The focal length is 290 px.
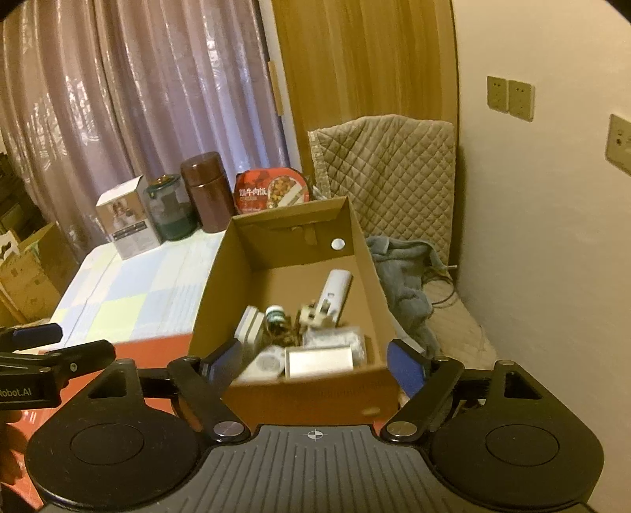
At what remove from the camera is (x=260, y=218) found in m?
0.506

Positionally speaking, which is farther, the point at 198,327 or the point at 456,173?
the point at 456,173

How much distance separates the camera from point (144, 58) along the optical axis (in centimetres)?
103.1

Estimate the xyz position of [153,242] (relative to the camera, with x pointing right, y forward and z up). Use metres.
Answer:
(-0.441, 0.722, 0.086)

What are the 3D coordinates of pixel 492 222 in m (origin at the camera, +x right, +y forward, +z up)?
(0.518, 0.740, 0.149)

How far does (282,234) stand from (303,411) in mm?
329

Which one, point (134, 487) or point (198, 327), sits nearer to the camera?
point (134, 487)

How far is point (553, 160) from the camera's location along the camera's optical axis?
440 millimetres

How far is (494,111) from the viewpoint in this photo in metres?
0.574

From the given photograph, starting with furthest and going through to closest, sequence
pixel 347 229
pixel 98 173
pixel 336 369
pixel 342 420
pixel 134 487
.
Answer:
1. pixel 98 173
2. pixel 347 229
3. pixel 336 369
4. pixel 342 420
5. pixel 134 487

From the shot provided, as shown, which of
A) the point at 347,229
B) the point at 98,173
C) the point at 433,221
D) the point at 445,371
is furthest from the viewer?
the point at 98,173

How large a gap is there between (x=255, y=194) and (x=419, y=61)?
23.05 inches

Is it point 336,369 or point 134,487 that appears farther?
point 336,369

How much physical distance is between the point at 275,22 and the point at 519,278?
0.914 metres

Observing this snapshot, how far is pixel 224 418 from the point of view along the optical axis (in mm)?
61

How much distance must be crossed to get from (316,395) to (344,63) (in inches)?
29.13

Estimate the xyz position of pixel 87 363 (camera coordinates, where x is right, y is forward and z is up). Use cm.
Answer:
(-14.4, 14.0, -5.7)

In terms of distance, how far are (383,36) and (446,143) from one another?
1.133ft

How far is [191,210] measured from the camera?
28.81 inches

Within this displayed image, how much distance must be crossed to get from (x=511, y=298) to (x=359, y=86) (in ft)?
2.375

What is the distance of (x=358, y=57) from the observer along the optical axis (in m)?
0.604

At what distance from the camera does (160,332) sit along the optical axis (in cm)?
49.3

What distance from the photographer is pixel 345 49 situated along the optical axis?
0.586 metres
